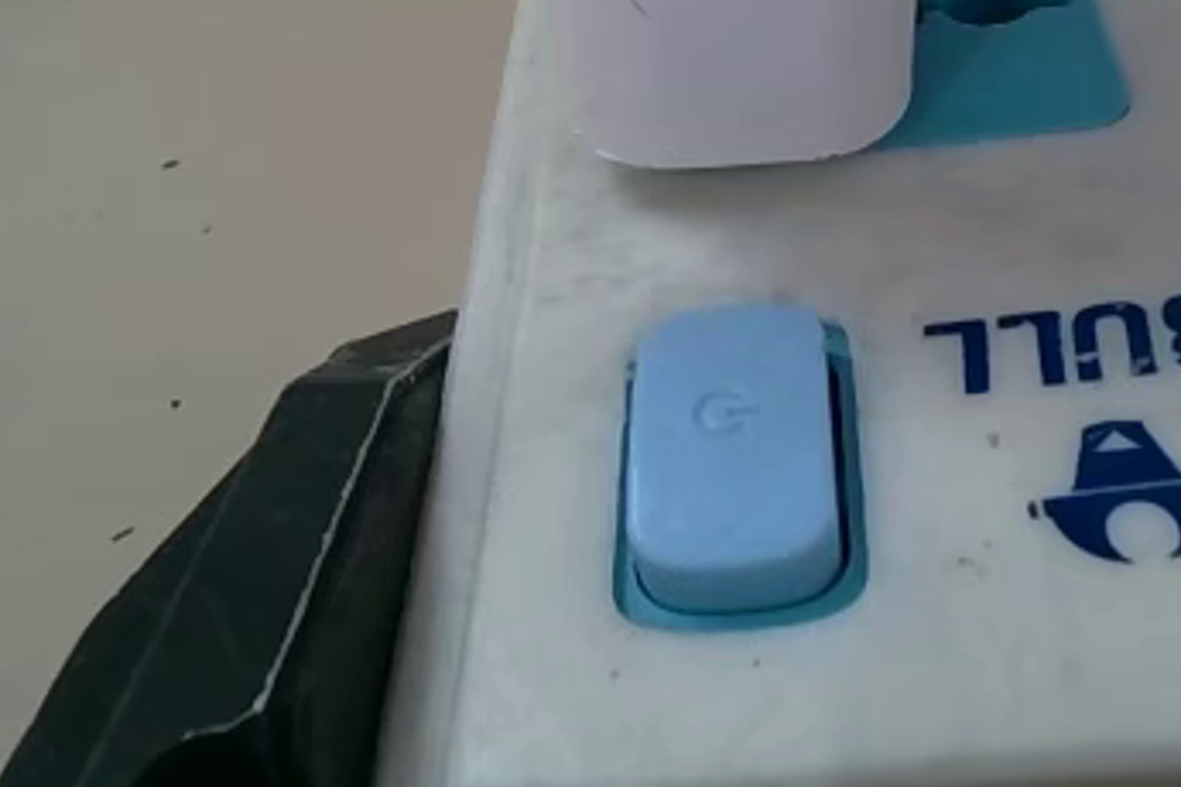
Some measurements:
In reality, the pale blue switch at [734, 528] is 0.011 metres wide.
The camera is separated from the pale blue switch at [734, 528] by 0.068 metres.
